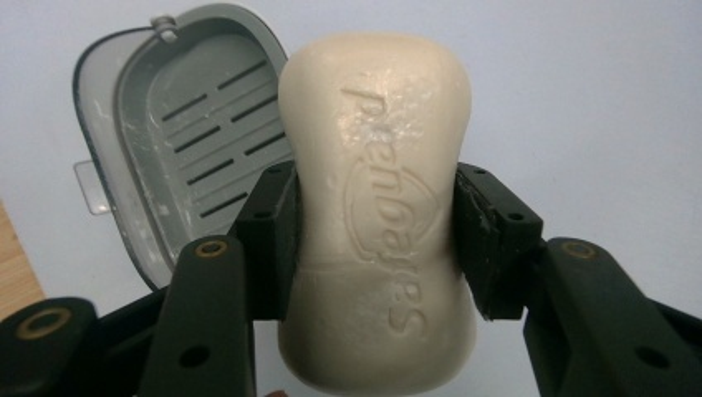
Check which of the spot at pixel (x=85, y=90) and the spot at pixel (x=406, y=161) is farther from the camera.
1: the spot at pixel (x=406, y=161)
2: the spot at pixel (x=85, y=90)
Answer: 2: the spot at pixel (x=85, y=90)
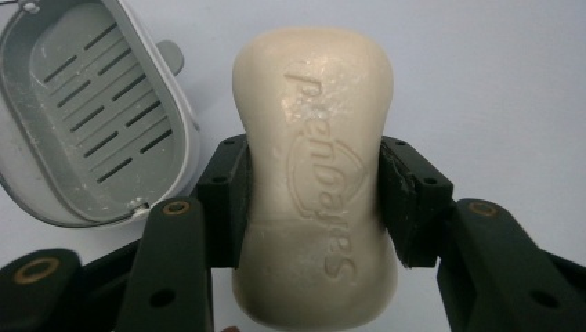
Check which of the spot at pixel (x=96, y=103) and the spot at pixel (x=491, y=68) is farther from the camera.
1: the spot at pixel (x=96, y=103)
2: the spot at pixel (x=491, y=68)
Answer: 2: the spot at pixel (x=491, y=68)
